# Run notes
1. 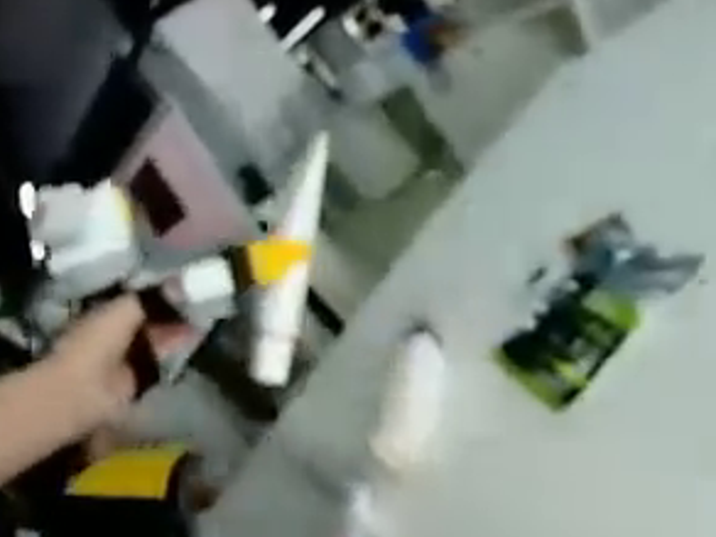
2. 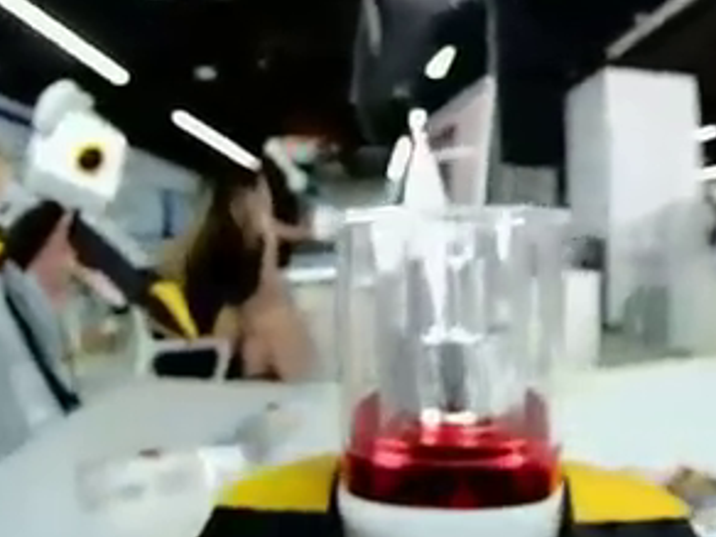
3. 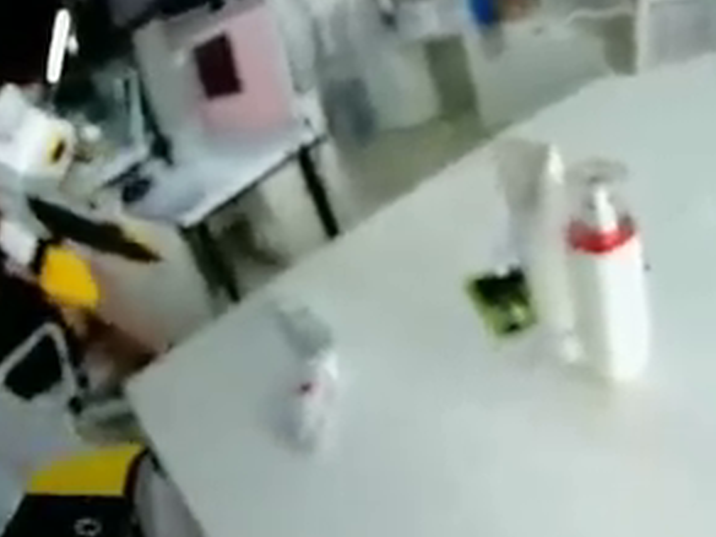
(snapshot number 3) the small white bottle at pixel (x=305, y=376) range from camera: 45.6 cm
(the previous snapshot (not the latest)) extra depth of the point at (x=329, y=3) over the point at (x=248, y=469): 323.7 cm
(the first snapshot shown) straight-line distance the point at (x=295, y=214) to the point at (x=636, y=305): 25.7 cm
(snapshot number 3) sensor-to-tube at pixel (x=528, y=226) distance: 34.2 cm
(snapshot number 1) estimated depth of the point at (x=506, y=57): 253.4 cm
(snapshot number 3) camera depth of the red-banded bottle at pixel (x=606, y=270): 29.6 cm
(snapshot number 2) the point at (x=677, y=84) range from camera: 390.7 cm
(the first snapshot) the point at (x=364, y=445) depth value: 44.3 cm
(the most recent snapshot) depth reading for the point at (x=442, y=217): 70.6 cm
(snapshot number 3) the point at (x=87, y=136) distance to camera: 40.8 cm
